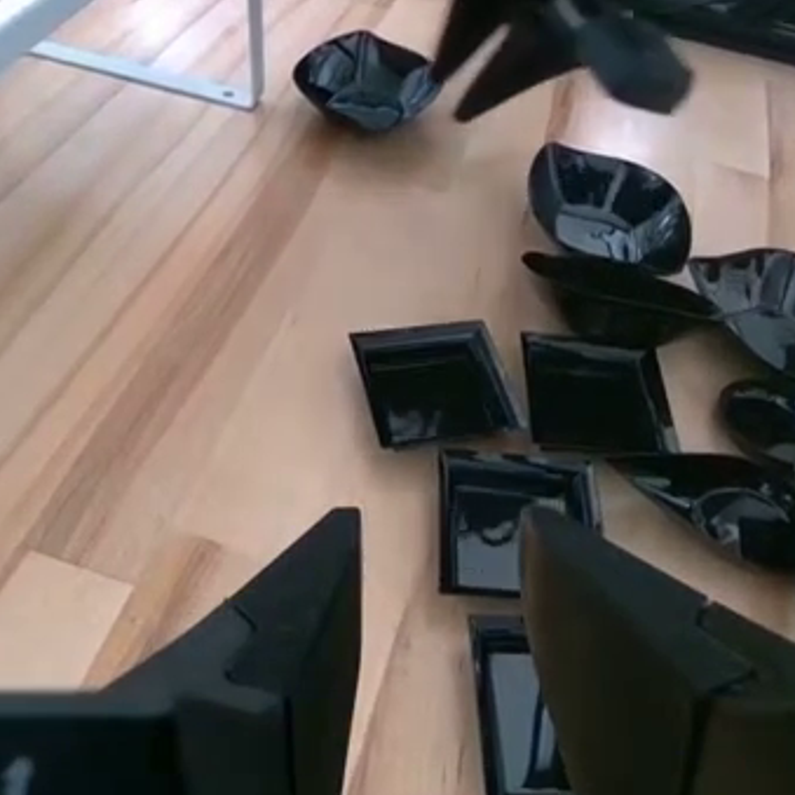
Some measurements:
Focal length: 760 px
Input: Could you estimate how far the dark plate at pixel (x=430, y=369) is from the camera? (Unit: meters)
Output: 0.330 meters
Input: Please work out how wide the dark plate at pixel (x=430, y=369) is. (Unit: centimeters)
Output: 5.9 centimeters
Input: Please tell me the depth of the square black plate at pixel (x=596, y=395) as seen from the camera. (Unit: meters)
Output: 0.328 meters
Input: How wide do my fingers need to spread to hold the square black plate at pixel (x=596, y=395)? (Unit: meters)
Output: 0.061 meters
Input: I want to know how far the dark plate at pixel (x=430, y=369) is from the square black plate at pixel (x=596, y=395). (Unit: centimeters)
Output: 7.3 centimeters
